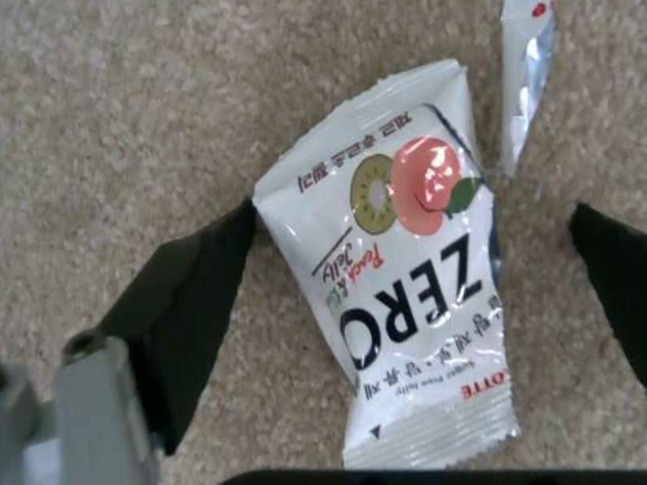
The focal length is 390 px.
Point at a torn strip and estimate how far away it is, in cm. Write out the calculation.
Pixel: (528, 58)
Opposite edges: (502, 59), (550, 64)
Size in pixels = √((550 - 502)² + (64 - 59)²) = 48 px
Physical size ≈ 1.3 cm
Depth = focal length · physical size / size in pixels = 390 · 1.3 / 48 = 10.6 cm
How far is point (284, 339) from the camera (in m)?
0.126
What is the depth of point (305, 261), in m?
0.108
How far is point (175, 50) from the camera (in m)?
0.125
